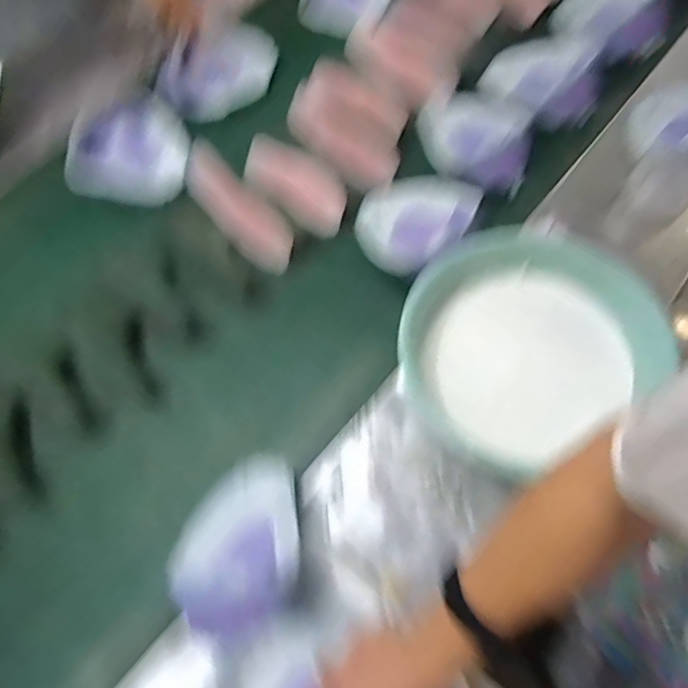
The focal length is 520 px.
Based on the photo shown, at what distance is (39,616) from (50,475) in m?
0.183

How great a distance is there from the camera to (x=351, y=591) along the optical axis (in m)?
0.583

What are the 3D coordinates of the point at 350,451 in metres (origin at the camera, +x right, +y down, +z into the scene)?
(0.009, 0.141, 0.684)

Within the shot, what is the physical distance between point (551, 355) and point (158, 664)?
2.070 ft

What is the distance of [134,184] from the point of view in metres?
0.917

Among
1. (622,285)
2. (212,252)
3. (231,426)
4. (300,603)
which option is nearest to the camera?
(300,603)

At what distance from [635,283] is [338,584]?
50.4cm

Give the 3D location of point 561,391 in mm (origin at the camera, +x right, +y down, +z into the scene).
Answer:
(291, 63, 696)

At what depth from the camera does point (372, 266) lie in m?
0.781

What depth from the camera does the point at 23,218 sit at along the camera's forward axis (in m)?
0.962

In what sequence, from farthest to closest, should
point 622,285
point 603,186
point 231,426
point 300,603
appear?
point 603,186 → point 231,426 → point 622,285 → point 300,603

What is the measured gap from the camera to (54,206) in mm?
965

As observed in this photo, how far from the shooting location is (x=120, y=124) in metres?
0.926

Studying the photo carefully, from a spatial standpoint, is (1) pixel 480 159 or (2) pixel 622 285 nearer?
(2) pixel 622 285

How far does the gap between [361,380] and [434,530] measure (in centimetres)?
22.7

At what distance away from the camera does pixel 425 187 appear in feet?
2.748

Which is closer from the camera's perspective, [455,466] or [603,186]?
[455,466]

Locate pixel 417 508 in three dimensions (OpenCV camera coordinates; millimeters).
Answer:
(91, 204, 648)

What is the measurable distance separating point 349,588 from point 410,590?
0.069m

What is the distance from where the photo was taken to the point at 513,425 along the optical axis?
712mm

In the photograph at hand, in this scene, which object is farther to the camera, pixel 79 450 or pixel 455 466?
pixel 79 450

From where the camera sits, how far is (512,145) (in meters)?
0.850

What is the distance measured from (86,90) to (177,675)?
3.313 feet
